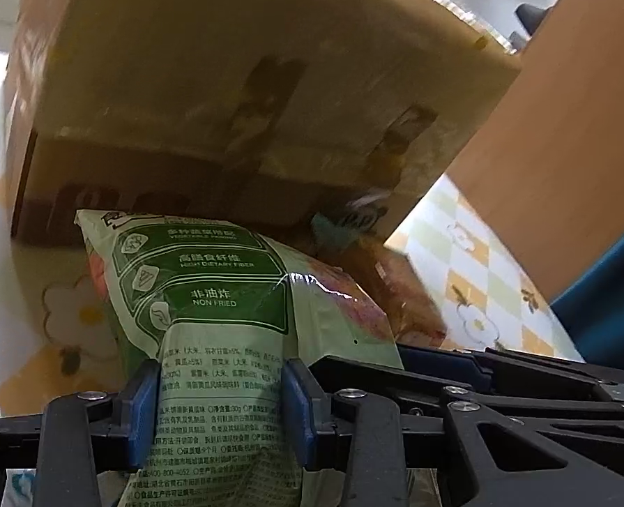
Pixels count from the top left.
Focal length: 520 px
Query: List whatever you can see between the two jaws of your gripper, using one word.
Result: Bag
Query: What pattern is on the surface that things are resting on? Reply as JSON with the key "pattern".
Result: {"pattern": "checks with flowers"}
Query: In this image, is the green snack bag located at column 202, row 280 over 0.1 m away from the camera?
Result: Yes
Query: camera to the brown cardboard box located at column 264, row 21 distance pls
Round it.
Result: 0.22 m
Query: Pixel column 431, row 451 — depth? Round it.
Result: 0.10 m
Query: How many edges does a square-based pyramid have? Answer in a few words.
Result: Eight edges
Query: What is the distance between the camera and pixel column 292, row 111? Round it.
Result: 0.28 m
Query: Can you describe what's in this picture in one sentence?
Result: A black gripper with blue pads is around a green food bag with Chinese and English text, with a brown cardboard box and an orange-brown package behind it on a patterned surface.
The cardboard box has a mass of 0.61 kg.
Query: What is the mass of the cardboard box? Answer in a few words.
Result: 0.61 kg
